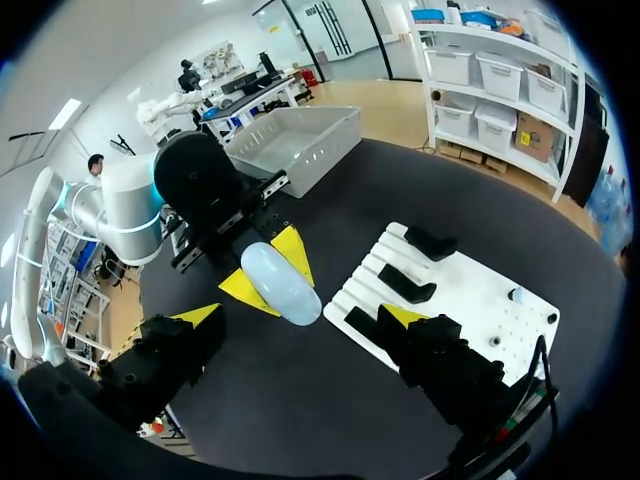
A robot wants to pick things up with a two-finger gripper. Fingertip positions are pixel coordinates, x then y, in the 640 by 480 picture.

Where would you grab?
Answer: [[394, 305], [414, 274]]

